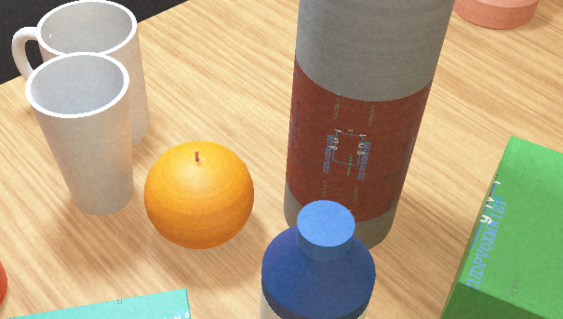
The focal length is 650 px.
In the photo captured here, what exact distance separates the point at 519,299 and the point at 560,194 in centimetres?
9.4

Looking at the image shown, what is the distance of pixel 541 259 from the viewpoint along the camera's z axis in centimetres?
40.0

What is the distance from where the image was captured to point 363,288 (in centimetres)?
35.4

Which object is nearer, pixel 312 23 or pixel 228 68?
pixel 312 23

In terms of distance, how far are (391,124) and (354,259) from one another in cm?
9.1

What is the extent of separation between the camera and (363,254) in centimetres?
36.1

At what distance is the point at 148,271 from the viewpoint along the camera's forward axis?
0.473 meters

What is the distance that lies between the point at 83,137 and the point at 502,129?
36.8 centimetres

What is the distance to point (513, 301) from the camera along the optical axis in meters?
0.379

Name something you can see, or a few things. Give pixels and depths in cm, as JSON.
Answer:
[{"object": "bottle", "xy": [314, 296], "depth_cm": 34.4}, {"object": "box", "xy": [524, 262], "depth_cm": 39.8}, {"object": "cup", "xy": [90, 136], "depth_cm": 43.2}]

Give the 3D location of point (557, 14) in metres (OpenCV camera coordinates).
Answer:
(0.307, -0.161, 0.722)

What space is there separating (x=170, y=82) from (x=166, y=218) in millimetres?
205

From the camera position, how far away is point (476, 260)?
0.397 meters

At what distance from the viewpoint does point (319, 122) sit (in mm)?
403

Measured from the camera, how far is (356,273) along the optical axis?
350 millimetres

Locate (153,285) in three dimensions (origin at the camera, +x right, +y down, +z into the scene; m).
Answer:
(-0.091, 0.089, 0.465)
